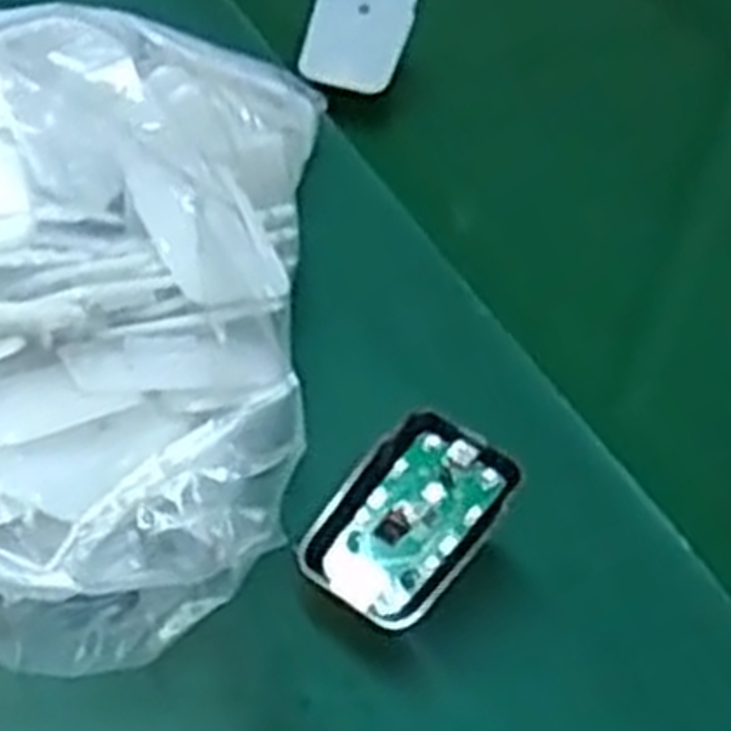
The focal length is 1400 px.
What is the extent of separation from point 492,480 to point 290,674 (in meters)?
0.088

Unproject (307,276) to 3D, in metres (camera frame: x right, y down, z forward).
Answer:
(-0.024, -0.037, 0.584)

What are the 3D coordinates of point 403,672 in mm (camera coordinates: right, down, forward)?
(11, 93, 429)

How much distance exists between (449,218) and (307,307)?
69.0 cm

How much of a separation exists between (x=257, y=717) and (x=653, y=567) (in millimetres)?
146

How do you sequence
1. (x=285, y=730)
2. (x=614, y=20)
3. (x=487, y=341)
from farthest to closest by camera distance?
1. (x=614, y=20)
2. (x=487, y=341)
3. (x=285, y=730)

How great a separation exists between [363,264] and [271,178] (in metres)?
0.070

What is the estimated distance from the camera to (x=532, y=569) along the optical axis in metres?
0.468

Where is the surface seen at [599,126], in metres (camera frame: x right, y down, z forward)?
(0.194, -0.199, 1.188)

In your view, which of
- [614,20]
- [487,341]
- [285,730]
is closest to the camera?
[285,730]

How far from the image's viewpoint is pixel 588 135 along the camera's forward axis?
1191mm

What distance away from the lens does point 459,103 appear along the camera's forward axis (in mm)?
1218

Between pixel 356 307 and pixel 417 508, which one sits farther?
pixel 356 307

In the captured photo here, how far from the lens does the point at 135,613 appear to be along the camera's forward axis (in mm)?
396

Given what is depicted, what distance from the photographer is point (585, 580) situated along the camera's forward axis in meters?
0.468

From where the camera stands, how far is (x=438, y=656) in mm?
435

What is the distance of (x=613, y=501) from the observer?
1.625ft

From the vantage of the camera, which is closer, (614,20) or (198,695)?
(198,695)

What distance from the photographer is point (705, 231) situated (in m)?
1.176

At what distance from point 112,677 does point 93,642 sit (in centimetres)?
1.9

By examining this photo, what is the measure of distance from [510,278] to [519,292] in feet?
0.047

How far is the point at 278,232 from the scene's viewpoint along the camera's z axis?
525 mm
